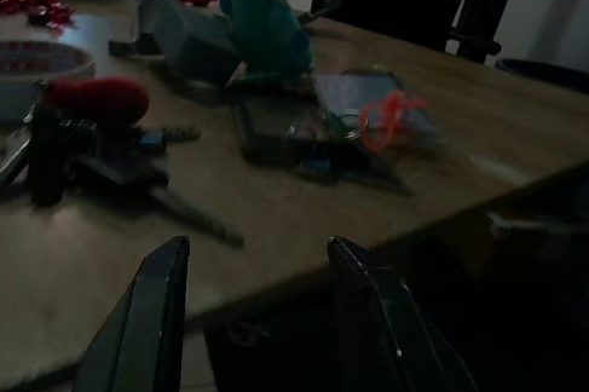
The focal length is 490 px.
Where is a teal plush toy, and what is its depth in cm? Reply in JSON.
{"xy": [269, 38], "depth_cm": 44.6}
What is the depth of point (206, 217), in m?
0.265
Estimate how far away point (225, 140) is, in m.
0.368
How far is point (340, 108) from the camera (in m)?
0.408
